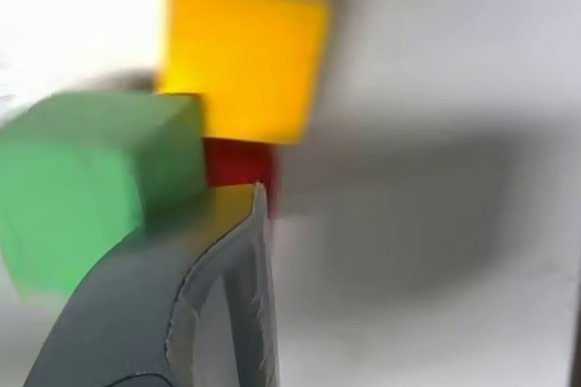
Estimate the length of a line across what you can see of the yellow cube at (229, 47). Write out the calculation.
Physical size ~ 4.1 cm
Endpoints: (165, 38), (323, 61)
Size in the image = sqrt((323 - 165)**2 + (61 - 38)**2) = 160 px
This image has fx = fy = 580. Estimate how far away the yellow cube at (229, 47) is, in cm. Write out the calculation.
Distance = focal length * physical size / size in the image = 580 * 4.1 / 160 = 14.9 cm
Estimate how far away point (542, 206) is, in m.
0.241
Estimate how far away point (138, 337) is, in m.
0.082
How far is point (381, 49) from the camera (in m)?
0.191
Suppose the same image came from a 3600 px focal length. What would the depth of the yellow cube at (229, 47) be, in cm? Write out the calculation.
Distance = focal length * physical size / size in the image = 3600 * 4.1 / 160 = 92.2 cm
